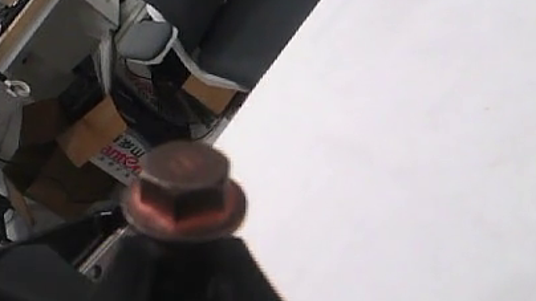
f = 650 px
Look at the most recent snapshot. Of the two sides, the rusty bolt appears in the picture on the left.
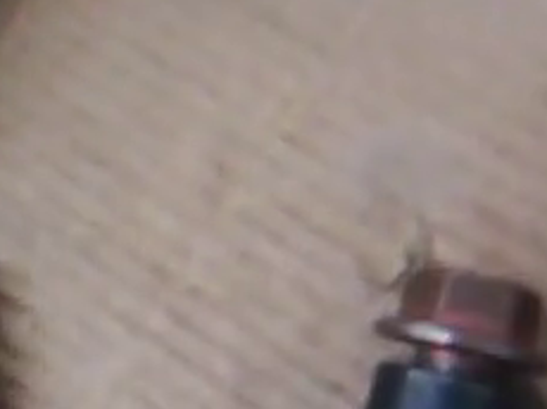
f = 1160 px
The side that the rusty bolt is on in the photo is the right.
